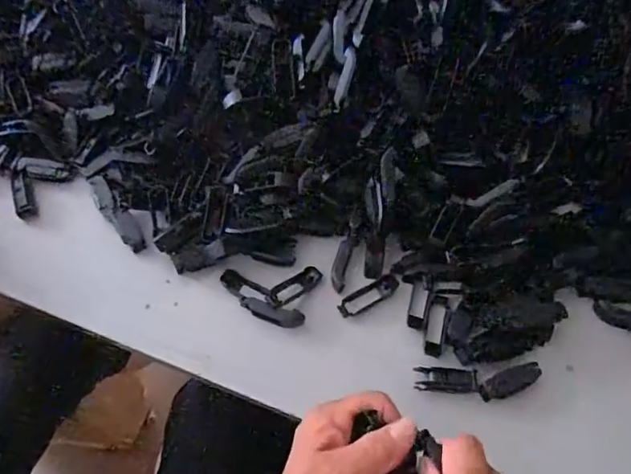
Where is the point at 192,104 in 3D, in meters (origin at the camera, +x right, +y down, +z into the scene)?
(-0.114, -0.122, 0.467)

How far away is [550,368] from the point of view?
409 mm

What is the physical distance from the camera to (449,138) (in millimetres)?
438

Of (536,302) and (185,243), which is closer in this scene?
(536,302)

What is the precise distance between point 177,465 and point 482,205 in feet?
1.226

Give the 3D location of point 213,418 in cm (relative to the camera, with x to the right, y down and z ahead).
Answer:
(-10.2, 18.0, 50.4)

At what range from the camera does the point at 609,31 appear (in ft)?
1.341

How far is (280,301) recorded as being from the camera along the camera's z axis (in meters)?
0.419

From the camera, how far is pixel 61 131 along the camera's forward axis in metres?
0.506

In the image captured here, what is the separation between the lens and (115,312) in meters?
0.432

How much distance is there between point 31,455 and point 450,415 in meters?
0.505

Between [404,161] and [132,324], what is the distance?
270 millimetres

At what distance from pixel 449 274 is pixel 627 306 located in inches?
5.85

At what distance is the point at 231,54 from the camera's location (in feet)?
1.504

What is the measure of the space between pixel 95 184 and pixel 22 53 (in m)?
0.174

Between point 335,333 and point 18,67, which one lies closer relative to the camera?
point 335,333

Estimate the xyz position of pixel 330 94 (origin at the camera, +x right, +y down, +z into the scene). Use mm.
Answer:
(13, -122, 434)

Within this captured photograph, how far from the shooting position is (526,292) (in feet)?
1.354

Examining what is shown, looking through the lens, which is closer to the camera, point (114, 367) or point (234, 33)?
point (234, 33)

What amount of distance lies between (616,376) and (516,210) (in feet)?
0.503

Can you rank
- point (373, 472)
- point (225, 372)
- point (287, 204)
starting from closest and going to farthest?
point (373, 472), point (225, 372), point (287, 204)

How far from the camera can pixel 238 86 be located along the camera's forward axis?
455mm

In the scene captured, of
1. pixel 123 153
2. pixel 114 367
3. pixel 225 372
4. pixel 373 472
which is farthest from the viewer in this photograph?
pixel 114 367
